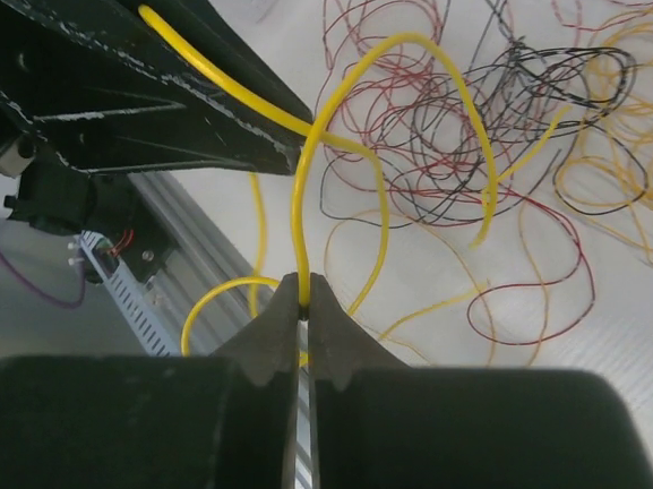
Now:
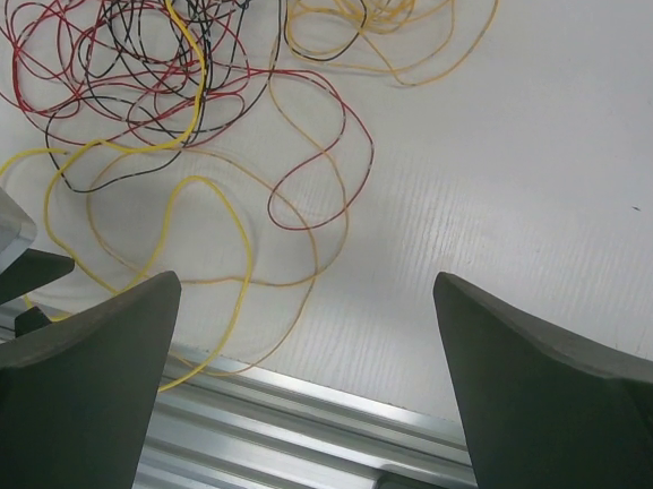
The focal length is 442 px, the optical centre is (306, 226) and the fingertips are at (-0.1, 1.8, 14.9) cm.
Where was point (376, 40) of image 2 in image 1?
[644, 215]
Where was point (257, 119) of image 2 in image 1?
[495, 229]
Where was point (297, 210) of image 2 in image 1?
[492, 320]
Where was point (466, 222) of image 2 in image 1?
out of view
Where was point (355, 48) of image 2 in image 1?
[620, 213]
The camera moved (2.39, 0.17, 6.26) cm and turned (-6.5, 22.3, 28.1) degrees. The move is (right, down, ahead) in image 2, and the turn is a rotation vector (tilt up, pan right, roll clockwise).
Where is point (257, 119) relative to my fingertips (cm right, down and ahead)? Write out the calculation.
In image 1: (495, 229)
Lens distortion: small, but the point shifts too little to triangulate reliably
Depth by eye ≈ 33.3 cm
Right of the camera = (x − centre x) × depth ÷ focal length = (257 − 306) × 33.3 ÷ 442 = -3.7 cm
Down from the camera = (y − centre y) × depth ÷ focal length = (119 − 226) × 33.3 ÷ 442 = -8.1 cm
From the fingertips = (right, down, depth) − fingertips = (-3.7, -8.1, 33.3) − (-0.1, 1.8, 14.9) = (-3.6, -9.9, 18.4) cm
If I closed now, would that point be between the fingertips? no
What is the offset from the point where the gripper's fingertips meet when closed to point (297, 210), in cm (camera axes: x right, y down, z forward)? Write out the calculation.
In image 1: (492, 320)
Lens distortion: small, but the point shifts too little to triangulate reliably
Depth by eye ≈ 33.3 cm
Right of the camera = (x − centre x) × depth ÷ focal length = (297 − 306) × 33.3 ÷ 442 = -0.7 cm
Down from the camera = (y − centre y) × depth ÷ focal length = (210 − 226) × 33.3 ÷ 442 = -1.2 cm
From the fingertips = (right, down, depth) − fingertips = (-0.7, -1.2, 33.3) − (-0.1, 1.8, 14.9) = (-0.6, -3.0, 18.4) cm
If I closed now, would that point be between the fingertips? no
